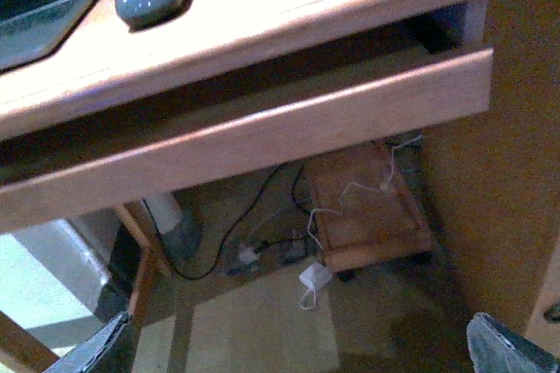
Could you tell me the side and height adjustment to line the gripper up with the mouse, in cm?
left 12 and up 7
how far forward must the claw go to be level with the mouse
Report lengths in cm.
34
